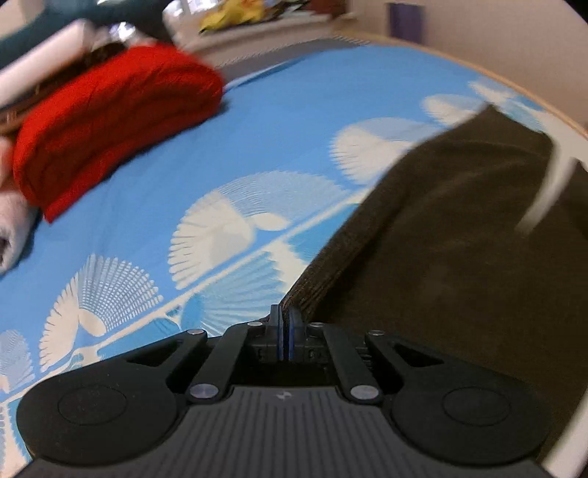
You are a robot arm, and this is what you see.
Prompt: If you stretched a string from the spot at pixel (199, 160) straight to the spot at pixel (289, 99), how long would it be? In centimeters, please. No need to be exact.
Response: 30 centimeters

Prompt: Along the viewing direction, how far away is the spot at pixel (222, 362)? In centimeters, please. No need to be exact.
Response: I'd estimate 7 centimeters.

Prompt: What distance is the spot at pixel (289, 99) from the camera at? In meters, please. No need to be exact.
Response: Roughly 0.63 meters.

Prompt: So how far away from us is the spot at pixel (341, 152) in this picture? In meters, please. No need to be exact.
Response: That's 0.44 meters.

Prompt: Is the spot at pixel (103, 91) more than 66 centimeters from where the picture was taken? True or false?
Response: False

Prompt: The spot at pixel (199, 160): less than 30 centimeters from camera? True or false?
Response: False

